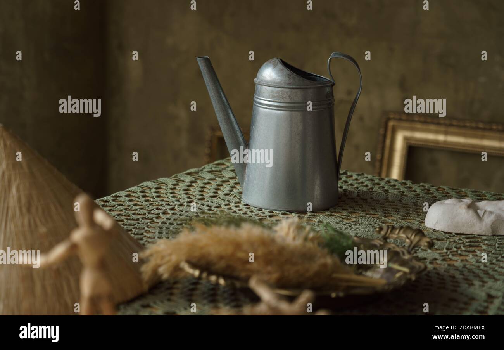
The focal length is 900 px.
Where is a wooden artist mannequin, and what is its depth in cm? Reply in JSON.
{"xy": [88, 255], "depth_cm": 97.2}
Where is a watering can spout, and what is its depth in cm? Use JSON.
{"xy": [224, 114], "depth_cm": 146.6}
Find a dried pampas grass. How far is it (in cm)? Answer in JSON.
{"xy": [236, 248], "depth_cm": 104.2}
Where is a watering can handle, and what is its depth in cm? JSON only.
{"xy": [351, 108], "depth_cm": 144.3}
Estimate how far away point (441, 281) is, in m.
1.144
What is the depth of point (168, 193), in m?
1.448
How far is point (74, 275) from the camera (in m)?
1.044
